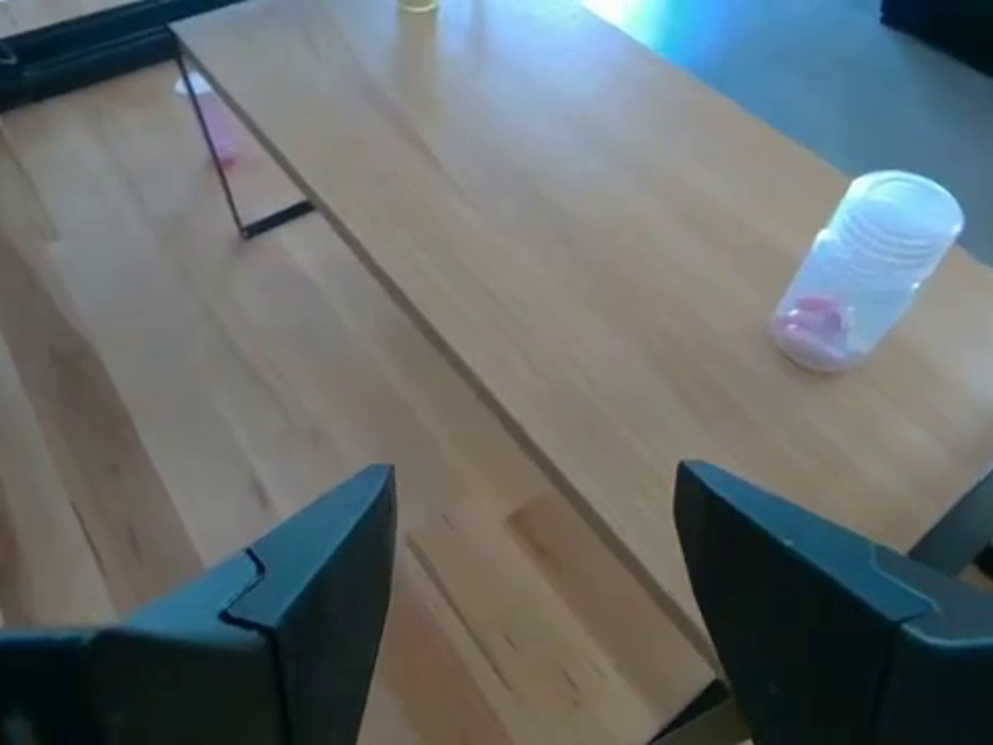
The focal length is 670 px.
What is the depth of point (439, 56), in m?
0.337
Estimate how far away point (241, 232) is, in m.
0.464
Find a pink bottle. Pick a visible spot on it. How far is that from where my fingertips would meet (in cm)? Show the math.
Where the fingertips would meet: at (550, 489), depth ≈ 10.9 cm
Pink bottle: at (863, 270), depth ≈ 20.1 cm
Ahead = object depth - fingertip depth = 20.1 - 10.9 = 9.2 cm
Right of the fingertips ≈ 10.3 cm
Down from the fingertips ≈ -5.0 cm
Distance = √(ahead² + right² + down²) = √(9.2² + 10.3² + (-5.0)²) = 14.7 cm
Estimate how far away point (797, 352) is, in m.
0.232
